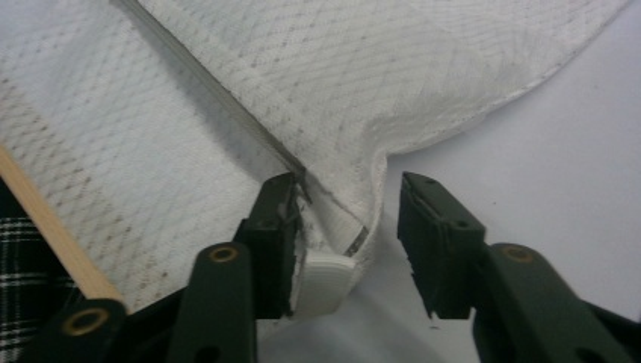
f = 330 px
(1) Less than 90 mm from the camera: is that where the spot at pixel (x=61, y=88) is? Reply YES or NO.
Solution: NO
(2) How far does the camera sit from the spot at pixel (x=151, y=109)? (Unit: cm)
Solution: 15.0 cm
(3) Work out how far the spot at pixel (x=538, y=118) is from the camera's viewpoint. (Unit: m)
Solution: 0.139 m
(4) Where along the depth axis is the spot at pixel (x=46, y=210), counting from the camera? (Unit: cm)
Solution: 14.1 cm
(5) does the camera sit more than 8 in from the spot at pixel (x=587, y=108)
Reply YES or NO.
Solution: NO
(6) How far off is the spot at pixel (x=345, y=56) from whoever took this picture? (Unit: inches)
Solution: 5.2 in
